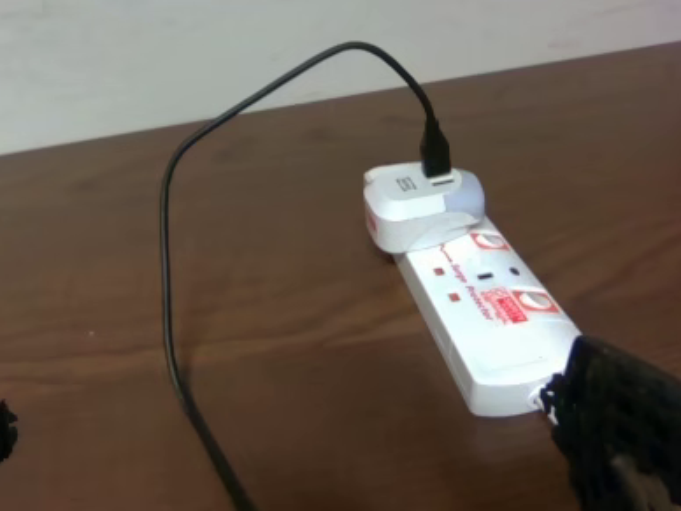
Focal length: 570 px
Query: What is the depth gap between the gripper fingertips and the white adapter at pixel (420, 209), along the approach direction only? Use cm. Reply in plain English.
Result: Looks like 22.5 centimetres.
Query: I'm aiming for the white adapter at pixel (420, 209): left or right from here? Reply in plain English.
Result: Right!
